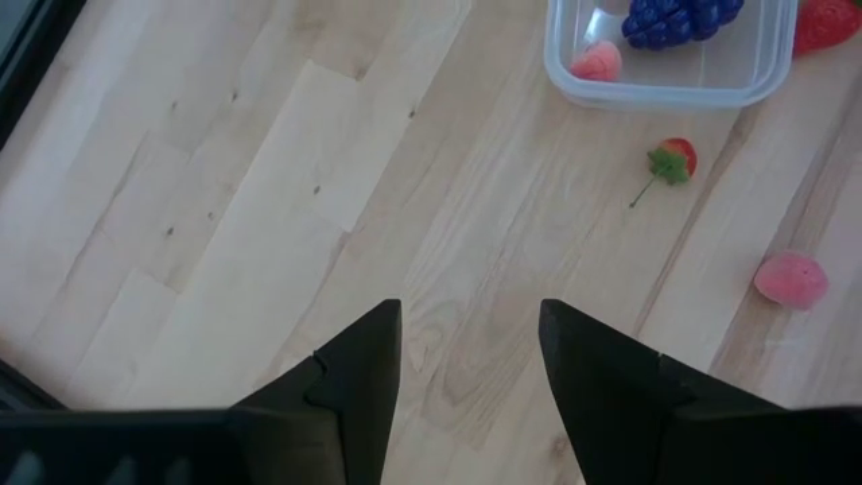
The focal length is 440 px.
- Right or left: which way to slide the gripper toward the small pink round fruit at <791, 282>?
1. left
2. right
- 2.
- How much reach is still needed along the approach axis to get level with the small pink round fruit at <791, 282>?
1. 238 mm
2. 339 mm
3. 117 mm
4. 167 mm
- 3.
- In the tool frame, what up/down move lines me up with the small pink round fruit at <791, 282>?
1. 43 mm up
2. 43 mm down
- 2.
